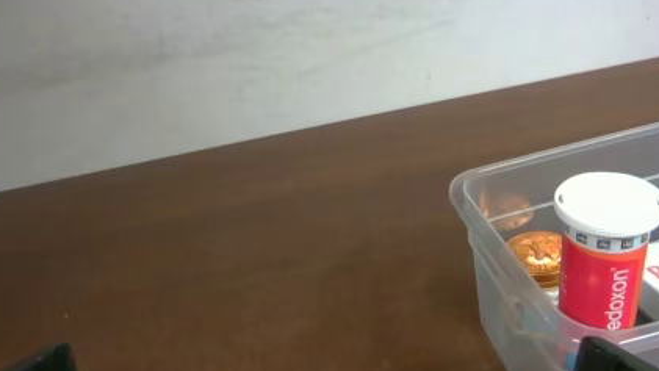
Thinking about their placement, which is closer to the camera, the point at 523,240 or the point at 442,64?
the point at 523,240

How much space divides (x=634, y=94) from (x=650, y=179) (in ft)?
0.963

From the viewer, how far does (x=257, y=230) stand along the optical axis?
0.454 meters

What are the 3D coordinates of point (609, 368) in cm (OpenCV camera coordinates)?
(4.6, 3.0, 8.3)

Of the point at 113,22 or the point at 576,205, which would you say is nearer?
the point at 576,205

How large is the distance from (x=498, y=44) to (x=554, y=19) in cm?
6.8

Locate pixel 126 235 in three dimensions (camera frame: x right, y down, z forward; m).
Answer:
(-0.196, 0.048, 0.490)

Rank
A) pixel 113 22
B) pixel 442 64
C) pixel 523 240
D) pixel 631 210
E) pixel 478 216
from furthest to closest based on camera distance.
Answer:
pixel 442 64 → pixel 113 22 → pixel 523 240 → pixel 478 216 → pixel 631 210

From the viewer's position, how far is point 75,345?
368mm

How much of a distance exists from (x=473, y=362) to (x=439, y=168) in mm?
229

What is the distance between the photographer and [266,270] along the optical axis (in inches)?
15.80

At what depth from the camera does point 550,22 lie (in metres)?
0.582

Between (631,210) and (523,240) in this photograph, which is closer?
(631,210)

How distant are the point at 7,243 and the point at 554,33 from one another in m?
0.644

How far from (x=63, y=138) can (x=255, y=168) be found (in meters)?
0.249

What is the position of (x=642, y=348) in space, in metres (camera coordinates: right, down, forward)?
(0.108, 0.056, 0.174)

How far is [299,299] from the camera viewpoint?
0.365m

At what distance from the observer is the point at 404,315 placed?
33.3 cm

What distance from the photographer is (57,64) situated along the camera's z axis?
569 millimetres

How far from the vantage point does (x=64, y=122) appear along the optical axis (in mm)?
602

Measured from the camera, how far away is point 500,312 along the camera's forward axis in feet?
0.857

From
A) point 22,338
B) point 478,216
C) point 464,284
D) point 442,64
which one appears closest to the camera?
point 478,216

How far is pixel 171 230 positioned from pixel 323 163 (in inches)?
6.59
